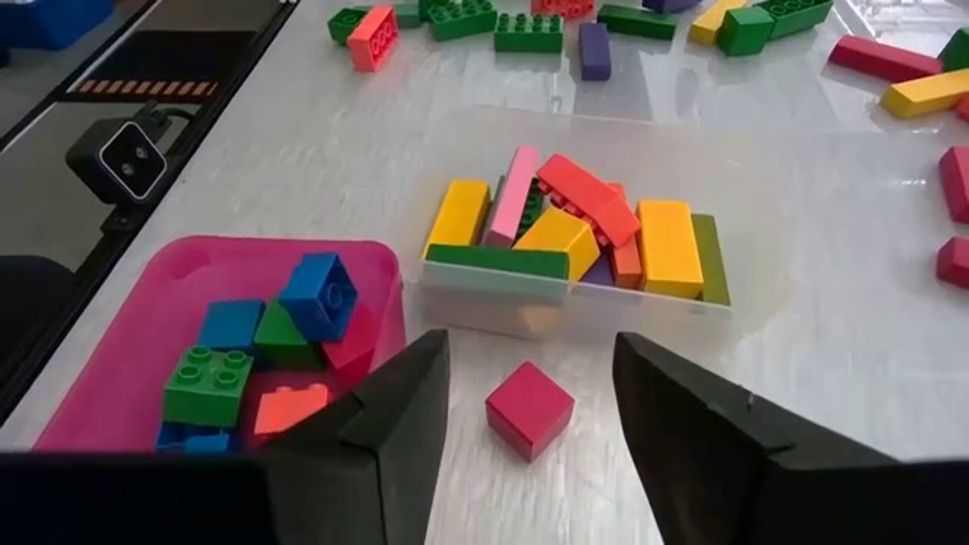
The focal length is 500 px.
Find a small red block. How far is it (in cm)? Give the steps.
Position in the image: (529, 409)
Opposite edges: (501, 383), (554, 436)
Apparent span = √((554 − 501)² + (436 − 383)²) = 75 px
True span ≈ 3.4 cm
Depth = focal length × true span / apparent span = 500 × 3.4 / 75 = 22.7 cm
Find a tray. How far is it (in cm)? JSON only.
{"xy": [105, 385], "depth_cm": 21.5}
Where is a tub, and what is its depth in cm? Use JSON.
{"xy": [576, 295], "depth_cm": 23.4}
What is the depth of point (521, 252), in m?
0.250
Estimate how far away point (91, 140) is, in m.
0.326
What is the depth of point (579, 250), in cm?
27.0
